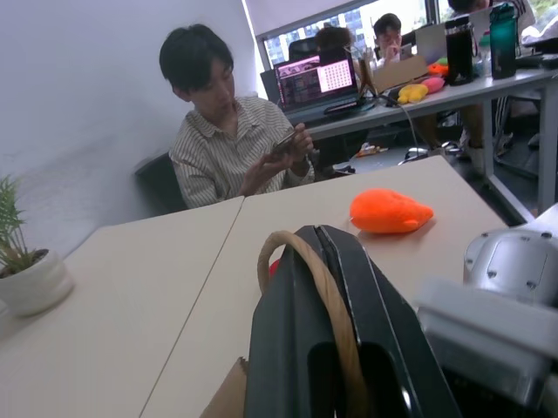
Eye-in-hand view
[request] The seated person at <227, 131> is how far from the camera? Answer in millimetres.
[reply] Approx. 1001 millimetres.
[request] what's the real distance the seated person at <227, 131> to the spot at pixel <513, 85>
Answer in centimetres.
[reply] Approx. 89 centimetres.
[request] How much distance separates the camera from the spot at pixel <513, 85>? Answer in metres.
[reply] Approx. 1.04 metres.
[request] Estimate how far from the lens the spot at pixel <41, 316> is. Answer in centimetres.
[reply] Approx. 55 centimetres.
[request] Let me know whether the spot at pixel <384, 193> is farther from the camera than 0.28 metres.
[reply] Yes.
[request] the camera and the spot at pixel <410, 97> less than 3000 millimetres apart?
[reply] Yes.
